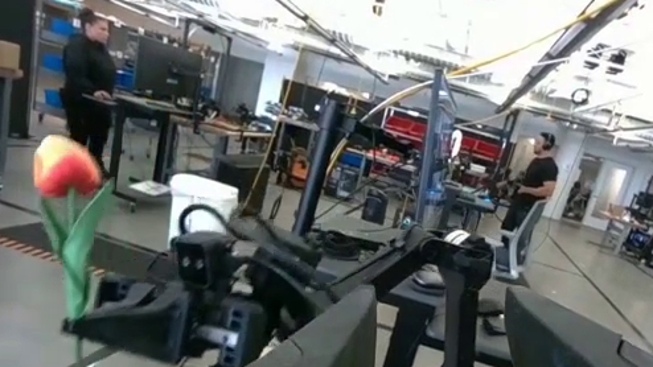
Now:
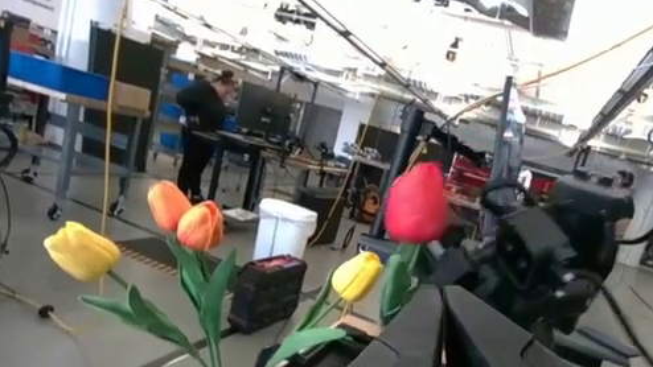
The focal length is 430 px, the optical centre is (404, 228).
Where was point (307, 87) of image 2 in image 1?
[220, 40]
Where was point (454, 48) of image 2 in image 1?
[380, 2]
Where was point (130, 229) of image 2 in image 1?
[14, 212]
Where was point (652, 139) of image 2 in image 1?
[575, 99]
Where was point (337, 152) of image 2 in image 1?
[260, 112]
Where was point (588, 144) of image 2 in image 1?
[517, 104]
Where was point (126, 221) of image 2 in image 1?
[6, 202]
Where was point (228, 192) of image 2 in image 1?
[136, 159]
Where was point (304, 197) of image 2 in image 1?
[224, 168]
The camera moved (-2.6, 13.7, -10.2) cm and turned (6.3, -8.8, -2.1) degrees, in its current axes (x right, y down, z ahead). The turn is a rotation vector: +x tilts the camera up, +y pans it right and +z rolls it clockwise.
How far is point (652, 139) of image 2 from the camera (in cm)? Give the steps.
Match in image 1: (575, 99)
Lens distortion: small
Without the rotation = (575, 99) rotated by (-6.3, 8.8, 2.1) degrees = (655, 149)
Disparity in y = 149 - 139 = 10 px
Pixels from centre = 149 - 228 = -79 px
Depth = (focal length * move down - pixels from centre * move ahead) / disparity = (430 * 13.7 - (-79) * (-10.2)) / 10 = (5891 - 805.8) / 10 = 5085.2 / 10 = 508.5 cm
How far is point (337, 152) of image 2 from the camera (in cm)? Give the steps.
Match in image 1: (260, 112)
Lens distortion: small
Without the rotation = (260, 112) rotated by (-6.3, 8.8, 2.1) degrees = (336, 161)
Disparity in y = 161 - 152 = 9 px, too small to triangulate
Depth by eye: about 552.2 cm
